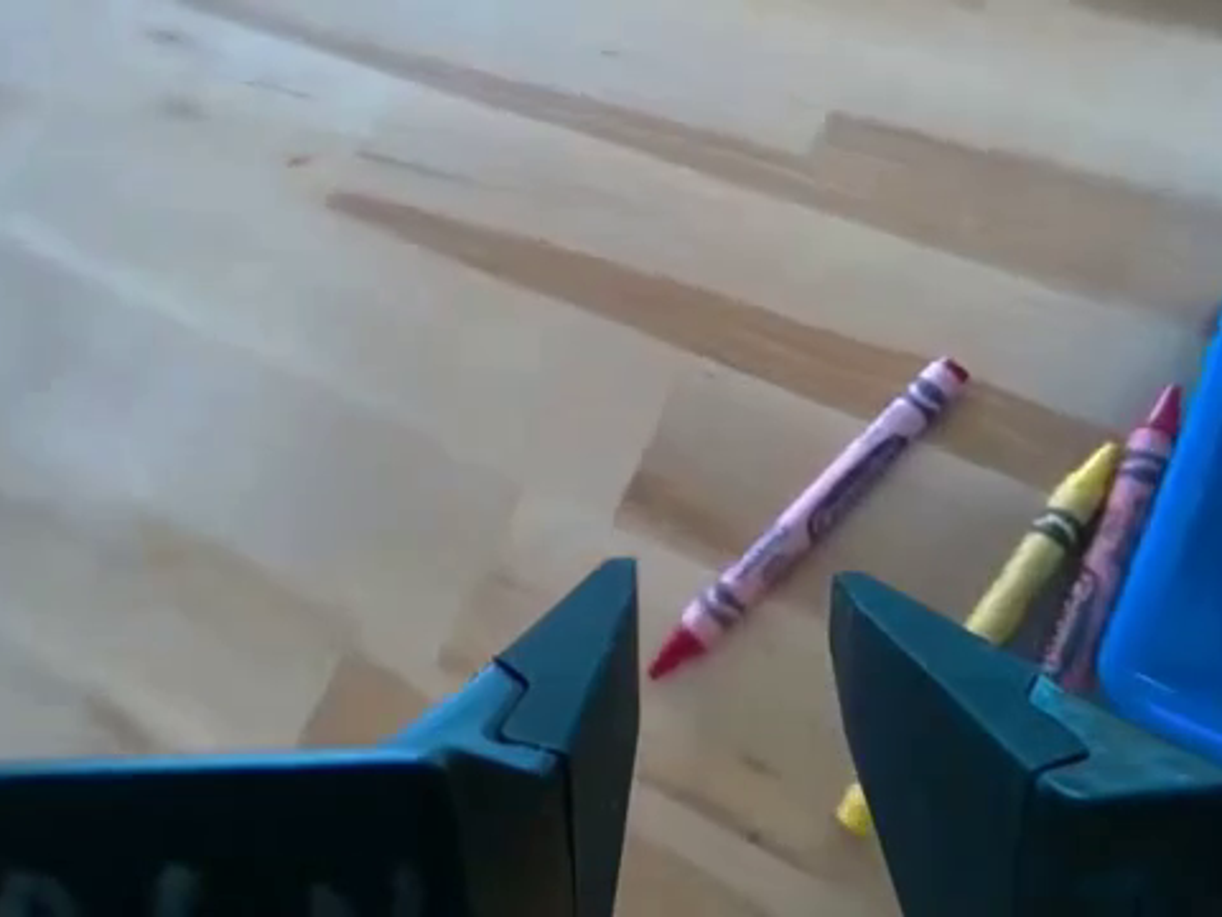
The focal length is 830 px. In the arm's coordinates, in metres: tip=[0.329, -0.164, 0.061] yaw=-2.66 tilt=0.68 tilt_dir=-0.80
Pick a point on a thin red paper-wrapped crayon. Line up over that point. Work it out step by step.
Thin red paper-wrapped crayon: at (815, 515)
Going straight down, the gripper lands at: (802, 635)
Gap right in the picture ≈ 0.003 m
Gap up in the picture ≈ 0.025 m
Picture right, in the arm's axes = (cos(yaw), sin(yaw)) = (cos(-2.66), sin(-2.66)) = (-0.886, -0.463)
Picture up, in the arm's axes = (-sin(yaw), cos(yaw)) = (0.463, -0.886)
Move = gap right × picture right + gap up × picture up = 0.003 × (-0.886, -0.463) + 0.025 × (0.463, -0.886) = (0.009, -0.024) m
Target = tip + move = (0.329, -0.164) + (0.009, -0.024) = (0.338, -0.188) m
Length of the move = √(0.009² + (-0.024)²) = 0.026 m
Lined up before the move (within 0.02 m)? 0.026 ≥ 0.02, so no
